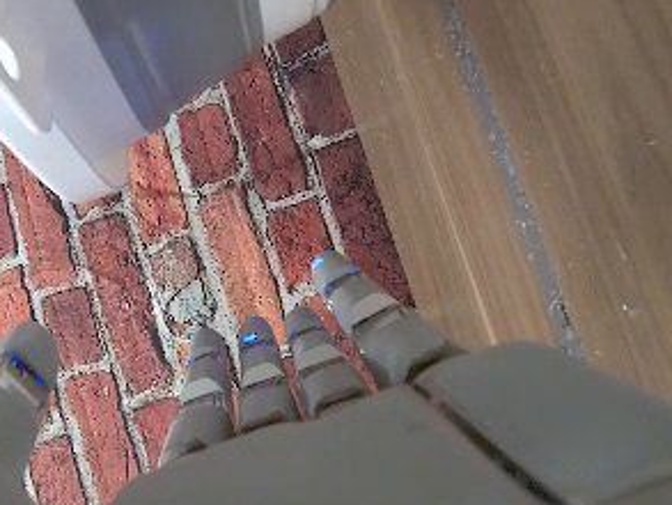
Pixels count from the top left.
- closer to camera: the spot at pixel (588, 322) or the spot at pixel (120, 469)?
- The spot at pixel (588, 322)
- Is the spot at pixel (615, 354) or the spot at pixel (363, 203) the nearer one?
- The spot at pixel (615, 354)
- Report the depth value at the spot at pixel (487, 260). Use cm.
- About 36.9 cm
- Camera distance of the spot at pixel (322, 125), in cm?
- About 58.7 cm
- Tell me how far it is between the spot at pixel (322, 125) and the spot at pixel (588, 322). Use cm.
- About 36.9 cm
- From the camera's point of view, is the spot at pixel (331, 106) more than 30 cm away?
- Yes
